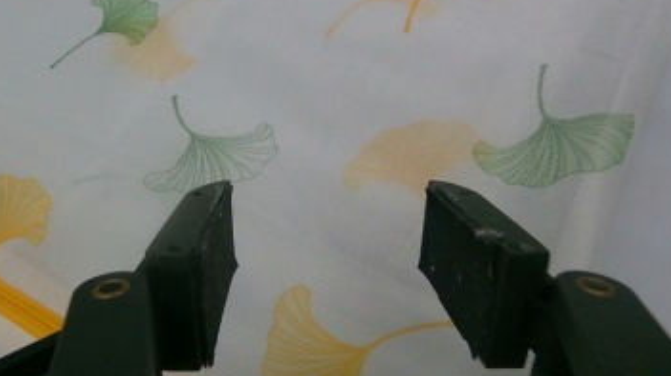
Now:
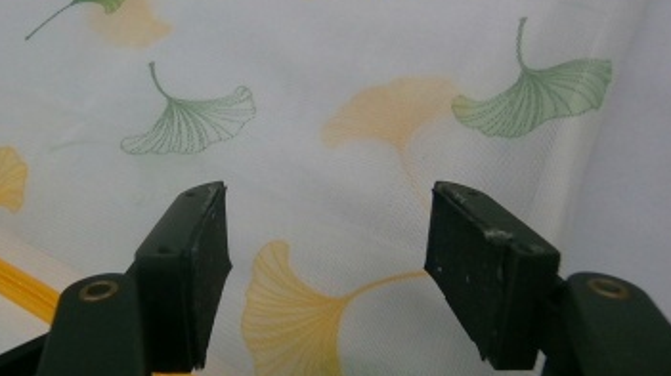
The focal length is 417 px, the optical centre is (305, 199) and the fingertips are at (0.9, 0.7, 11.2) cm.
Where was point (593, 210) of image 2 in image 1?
[616, 268]
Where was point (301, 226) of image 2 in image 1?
[323, 271]
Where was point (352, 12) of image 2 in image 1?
[374, 52]
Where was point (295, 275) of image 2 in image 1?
[316, 322]
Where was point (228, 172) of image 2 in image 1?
[250, 213]
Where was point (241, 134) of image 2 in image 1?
[264, 173]
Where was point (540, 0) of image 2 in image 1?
[560, 47]
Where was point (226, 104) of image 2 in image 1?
[248, 141]
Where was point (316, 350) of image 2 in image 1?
out of view
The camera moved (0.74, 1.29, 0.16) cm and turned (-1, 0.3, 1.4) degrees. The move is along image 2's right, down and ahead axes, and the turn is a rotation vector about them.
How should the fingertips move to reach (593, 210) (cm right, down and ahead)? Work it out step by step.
Match in image 1: (616, 268)
Lens distortion: small
Corrected for the turn = (616, 268) rotated by (1, -0.3, -1.4) degrees = (613, 253)
Parallax in y = 253 − 210 = 43 px
Pixels from centre = 253 − 199 = 54 px
Depth = (focal length × move down − pixels from centre × move ahead) ÷ parallax = (417 × 1.29 − 54 × 0.16) ÷ 43 = (537.93 − 8.64) ÷ 43 = 529.29 ÷ 43 = 12.3 cm
Right of the camera = (x − centre x) × depth ÷ focal length = (593 − 305) × 12.3 ÷ 417 = 8.5 cm
Down from the camera = (y − centre y) × depth ÷ focal length = (210 − 199) × 12.3 ÷ 417 = 0.3 cm
From the fingertips = (right, down, depth) − fingertips = (8.5, 0.3, 12.3) − (0.9, 0.7, 11.2) = (7.6, -0.4, 1.1) cm
Between the fingers? no
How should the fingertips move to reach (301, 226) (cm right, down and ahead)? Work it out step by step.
Match in image 1: (323, 271)
Lens distortion: small
Corrected for the turn = (323, 271) rotated by (1, -0.3, -1.4) degrees = (322, 263)
Parallax in y = 263 − 226 = 37 px
Pixels from centre = 263 − 199 = 64 px
Depth = (focal length × move down − pixels from centre × move ahead) ÷ parallax = (417 × 1.29 − 64 × 0.16) ÷ 37 = (537.93 − 10.24) ÷ 37 = 527.69 ÷ 37 = 14.3 cm
Right of the camera = (x − centre x) × depth ÷ focal length = (301 − 305) × 14.3 ÷ 417 = -0.1 cm
Down from the camera = (y − centre y) × depth ÷ focal length = (226 − 199) × 14.3 ÷ 417 = 0.9 cm
From the fingertips = (right, down, depth) − fingertips = (-0.1, 0.9, 14.3) − (0.9, 0.7, 11.2) = (-1.0, 0.2, 3.1) cm
Between the fingers? no
